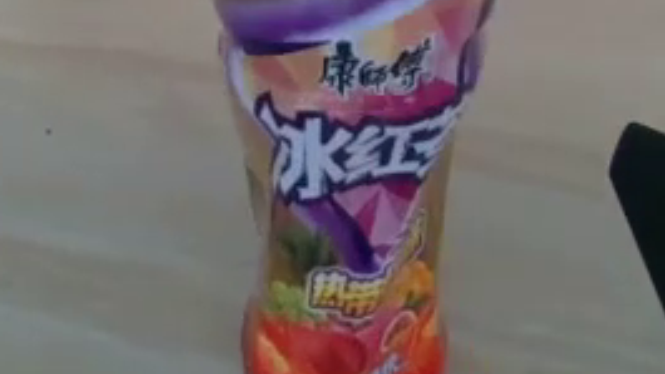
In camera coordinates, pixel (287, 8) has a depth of 150 millimeters.
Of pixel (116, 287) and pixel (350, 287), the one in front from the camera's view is pixel (350, 287).
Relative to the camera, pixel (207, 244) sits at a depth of 340 millimeters.
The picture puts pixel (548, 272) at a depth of 329 millimeters.
